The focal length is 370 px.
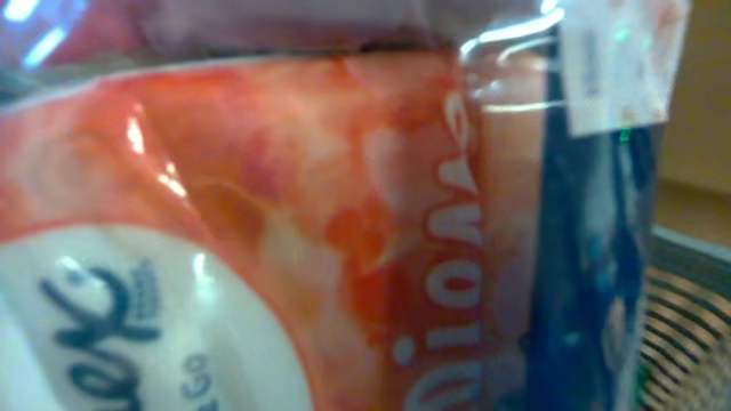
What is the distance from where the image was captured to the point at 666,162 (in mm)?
864

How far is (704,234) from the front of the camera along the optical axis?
2.363 feet

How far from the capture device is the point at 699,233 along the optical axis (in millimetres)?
725

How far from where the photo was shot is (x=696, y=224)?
745mm

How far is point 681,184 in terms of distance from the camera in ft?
2.78

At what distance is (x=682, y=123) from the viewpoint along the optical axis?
2.659 ft

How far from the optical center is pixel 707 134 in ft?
2.58
